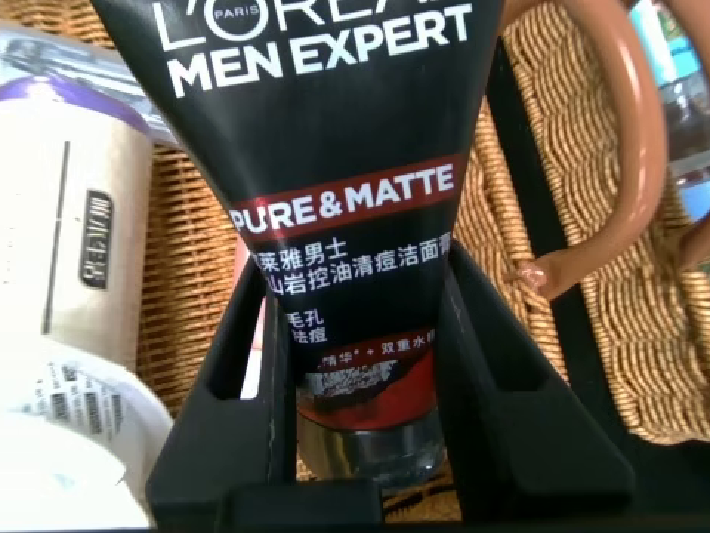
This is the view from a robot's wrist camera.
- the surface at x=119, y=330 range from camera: 0.170 m.
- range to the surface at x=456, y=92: 0.080 m.
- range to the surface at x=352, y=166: 0.082 m.
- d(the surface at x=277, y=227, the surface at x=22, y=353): 0.107 m.
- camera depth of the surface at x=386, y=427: 0.115 m.
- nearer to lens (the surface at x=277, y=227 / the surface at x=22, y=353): The surface at x=277, y=227.
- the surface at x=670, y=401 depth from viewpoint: 0.234 m.
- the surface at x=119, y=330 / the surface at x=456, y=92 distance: 0.147 m.
